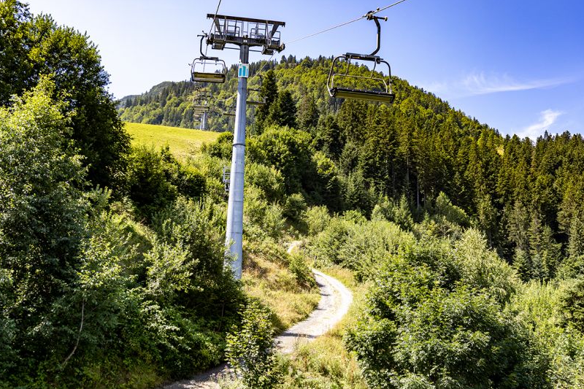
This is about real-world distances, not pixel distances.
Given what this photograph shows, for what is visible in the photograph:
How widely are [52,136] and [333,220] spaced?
37438mm

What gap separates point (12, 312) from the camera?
10.2 metres

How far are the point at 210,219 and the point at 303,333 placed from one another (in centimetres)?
897

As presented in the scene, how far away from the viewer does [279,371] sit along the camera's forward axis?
449 inches

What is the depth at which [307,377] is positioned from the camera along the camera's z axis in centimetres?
1302

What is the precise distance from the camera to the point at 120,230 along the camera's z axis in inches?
633

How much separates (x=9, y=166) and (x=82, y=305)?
15.5 ft

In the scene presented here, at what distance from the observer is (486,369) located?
1218 centimetres

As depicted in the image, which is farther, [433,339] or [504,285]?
[504,285]

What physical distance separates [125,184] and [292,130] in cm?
4126

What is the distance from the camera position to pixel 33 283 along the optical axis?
1105 centimetres

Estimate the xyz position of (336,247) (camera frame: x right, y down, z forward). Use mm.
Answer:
(4748, 5677, 39626)

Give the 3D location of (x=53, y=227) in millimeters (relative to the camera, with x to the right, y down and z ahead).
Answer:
(-7508, 1040, 11566)

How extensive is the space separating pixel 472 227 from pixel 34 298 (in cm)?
7843

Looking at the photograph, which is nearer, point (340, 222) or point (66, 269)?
point (66, 269)

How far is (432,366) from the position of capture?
38.3 ft

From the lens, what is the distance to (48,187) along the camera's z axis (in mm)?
11784

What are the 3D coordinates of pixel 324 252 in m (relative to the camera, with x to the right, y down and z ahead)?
(3.45, 6.25, 39.80)

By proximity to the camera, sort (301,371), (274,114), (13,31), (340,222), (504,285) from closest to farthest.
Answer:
(301,371) → (13,31) → (504,285) → (340,222) → (274,114)

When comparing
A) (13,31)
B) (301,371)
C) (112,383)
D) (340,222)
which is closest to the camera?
(112,383)

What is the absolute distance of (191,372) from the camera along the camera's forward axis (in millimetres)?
13146

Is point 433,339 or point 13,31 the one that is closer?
point 433,339

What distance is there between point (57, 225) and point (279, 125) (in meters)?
58.4
